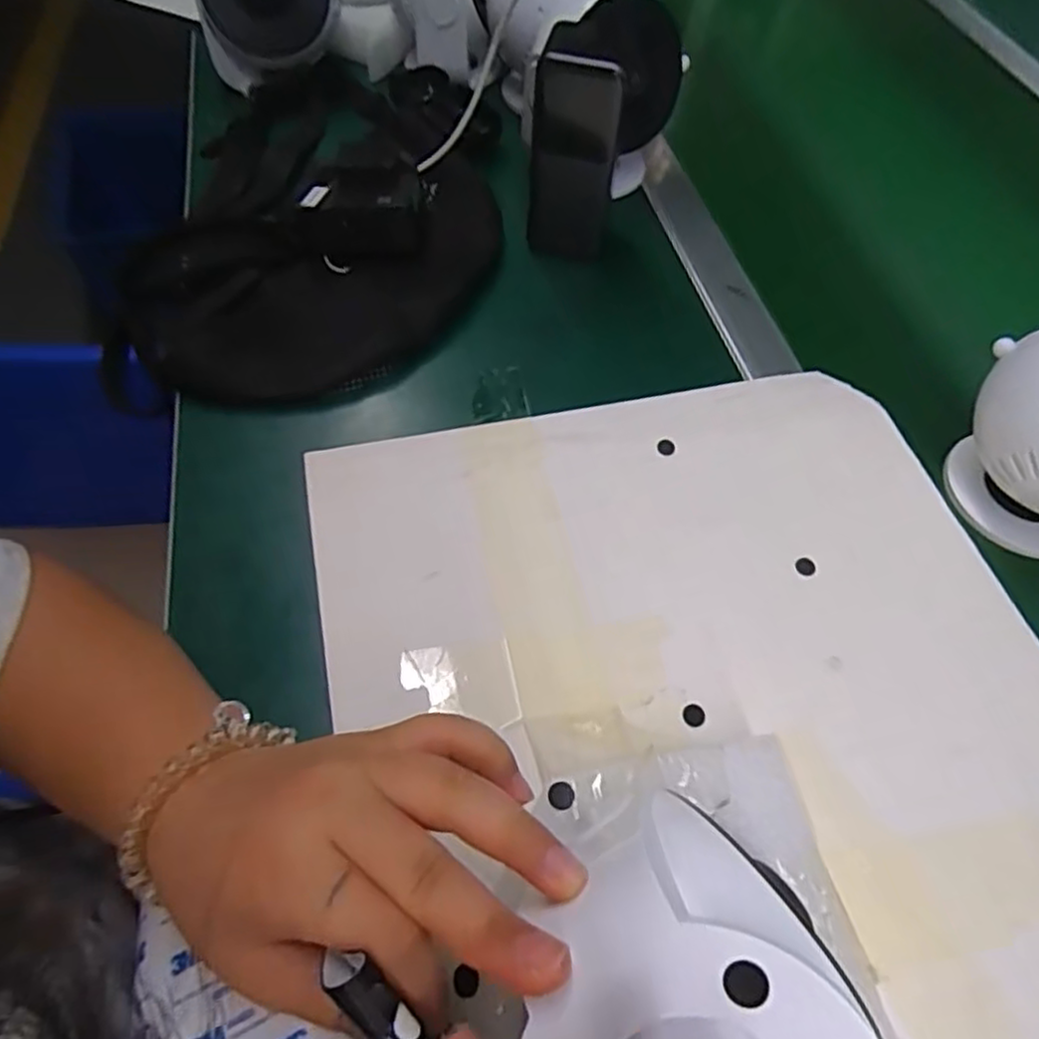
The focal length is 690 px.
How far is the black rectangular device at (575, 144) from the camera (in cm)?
44.5
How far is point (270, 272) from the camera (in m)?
0.416
